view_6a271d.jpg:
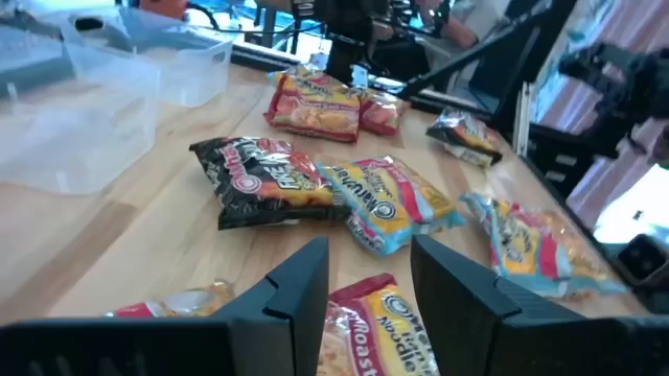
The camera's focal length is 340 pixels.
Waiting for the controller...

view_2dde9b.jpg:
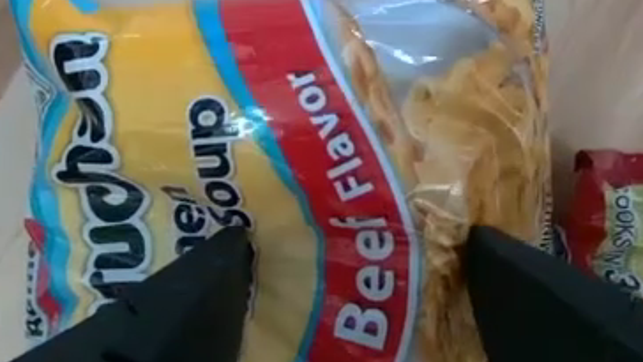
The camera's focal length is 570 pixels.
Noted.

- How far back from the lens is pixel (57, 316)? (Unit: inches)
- Around 4.1 in.
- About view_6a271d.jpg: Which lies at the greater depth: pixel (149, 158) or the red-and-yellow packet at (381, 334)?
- Probably pixel (149, 158).
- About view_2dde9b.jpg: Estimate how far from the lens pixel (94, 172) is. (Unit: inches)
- Approximately 3.8 in.
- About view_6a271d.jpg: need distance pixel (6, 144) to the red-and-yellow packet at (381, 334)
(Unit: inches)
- Estimated: 15.0 in.
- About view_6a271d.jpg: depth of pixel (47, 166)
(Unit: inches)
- Depth: 12.0 in.
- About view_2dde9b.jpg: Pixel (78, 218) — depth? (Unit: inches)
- It's about 3.9 in away.
